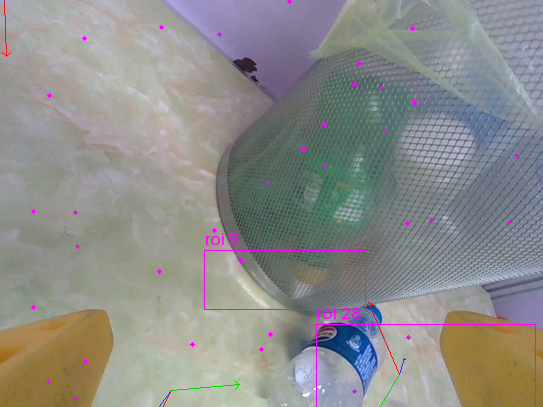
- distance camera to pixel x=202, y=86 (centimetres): 36
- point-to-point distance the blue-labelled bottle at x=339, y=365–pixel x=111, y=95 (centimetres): 28
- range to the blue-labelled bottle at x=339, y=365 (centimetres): 25
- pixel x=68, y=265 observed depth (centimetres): 20
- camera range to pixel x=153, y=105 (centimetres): 30
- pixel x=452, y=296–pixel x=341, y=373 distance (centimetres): 46
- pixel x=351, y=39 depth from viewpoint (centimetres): 20
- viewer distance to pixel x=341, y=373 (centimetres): 24
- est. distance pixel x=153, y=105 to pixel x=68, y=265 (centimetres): 16
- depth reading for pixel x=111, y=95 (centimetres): 27
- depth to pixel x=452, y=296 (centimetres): 61
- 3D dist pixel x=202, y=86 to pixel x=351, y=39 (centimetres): 20
